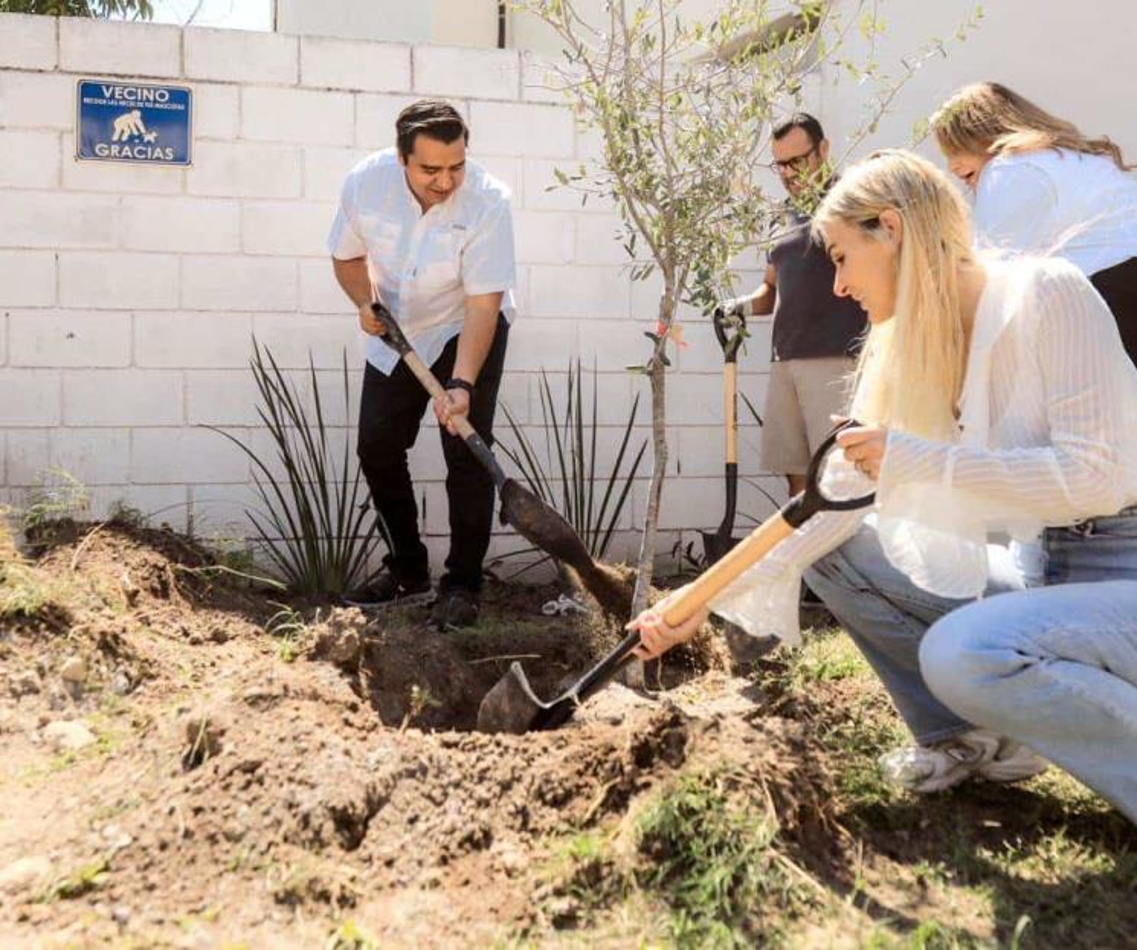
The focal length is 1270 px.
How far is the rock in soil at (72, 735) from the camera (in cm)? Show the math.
Opposite edges: (41, 736), (95, 736)
True size ≈ 12.1 cm
Size in the image = 95 - 41 = 54 px
Distance = focal length * true size / size in the image = 1270 * 12.1 / 54 = 284.6 cm
